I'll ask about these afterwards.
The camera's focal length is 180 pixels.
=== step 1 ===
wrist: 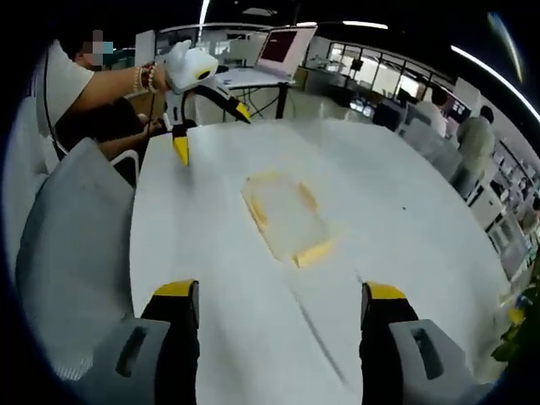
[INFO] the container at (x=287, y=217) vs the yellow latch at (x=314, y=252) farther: container
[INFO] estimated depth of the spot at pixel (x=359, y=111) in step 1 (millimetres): 4069
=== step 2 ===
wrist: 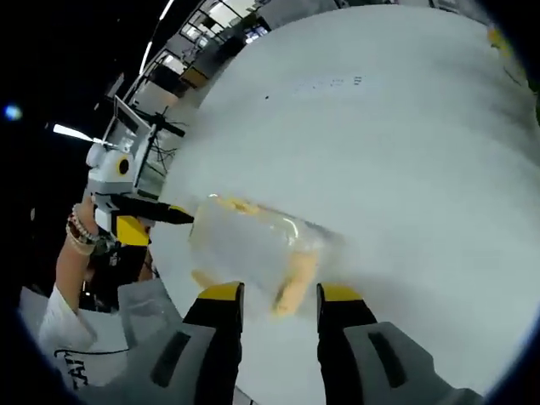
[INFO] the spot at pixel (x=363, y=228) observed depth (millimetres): 180
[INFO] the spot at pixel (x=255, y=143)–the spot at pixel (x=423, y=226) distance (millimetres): 313
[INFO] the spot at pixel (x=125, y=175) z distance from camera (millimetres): 203
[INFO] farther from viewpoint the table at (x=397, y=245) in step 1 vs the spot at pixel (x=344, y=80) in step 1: spot at pixel (x=344, y=80) in step 1
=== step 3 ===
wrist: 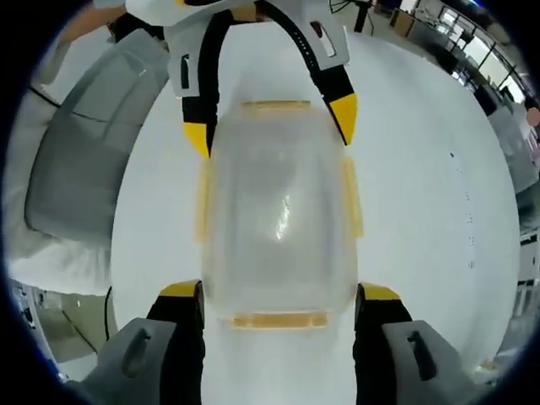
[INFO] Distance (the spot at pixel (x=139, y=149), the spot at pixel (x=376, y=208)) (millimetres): 359
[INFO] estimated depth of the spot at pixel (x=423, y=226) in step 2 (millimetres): 136
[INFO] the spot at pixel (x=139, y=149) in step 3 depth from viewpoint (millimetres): 233
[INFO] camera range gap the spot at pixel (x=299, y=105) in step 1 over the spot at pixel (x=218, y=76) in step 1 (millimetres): 2793
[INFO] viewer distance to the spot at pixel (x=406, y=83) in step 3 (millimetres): 256
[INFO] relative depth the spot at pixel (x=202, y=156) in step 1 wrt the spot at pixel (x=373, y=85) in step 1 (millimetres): -3256
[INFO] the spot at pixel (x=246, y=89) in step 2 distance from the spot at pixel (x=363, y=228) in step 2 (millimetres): 499
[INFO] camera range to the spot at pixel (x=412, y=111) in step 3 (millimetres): 230
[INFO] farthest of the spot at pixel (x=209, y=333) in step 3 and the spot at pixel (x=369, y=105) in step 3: spot at pixel (x=369, y=105) in step 3
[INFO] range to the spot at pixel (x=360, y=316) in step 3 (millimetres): 70
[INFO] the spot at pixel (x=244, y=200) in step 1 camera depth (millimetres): 326
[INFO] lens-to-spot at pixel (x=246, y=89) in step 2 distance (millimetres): 465
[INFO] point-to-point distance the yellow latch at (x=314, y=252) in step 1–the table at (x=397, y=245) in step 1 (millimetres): 196
